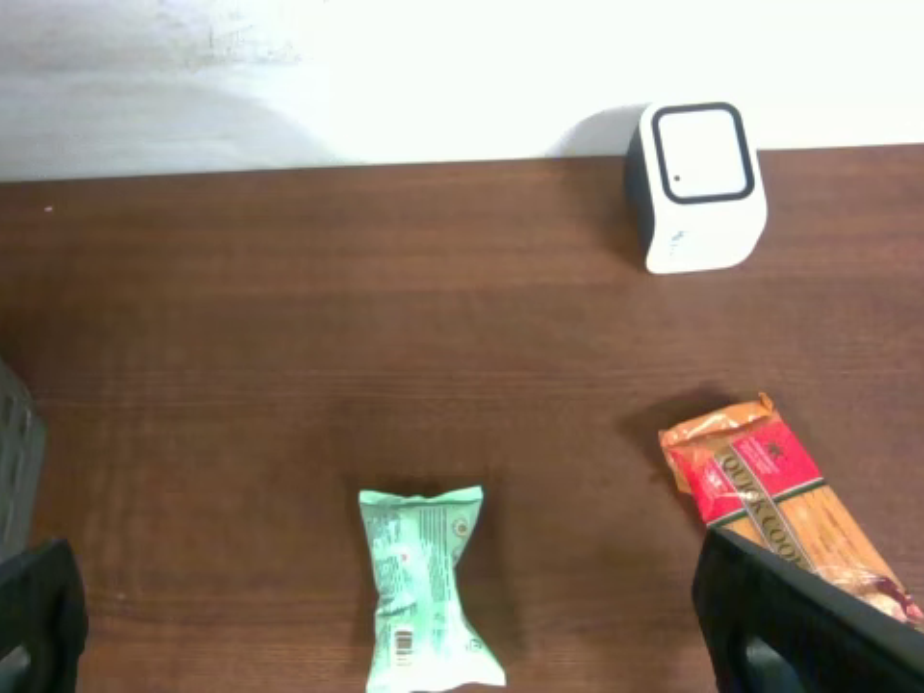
sideways move to the green packet: right: 2.4cm
viewer distance to the green packet: 38.3cm
fingers-to-green packet vertical offset, gripper frame: down: 26.5cm
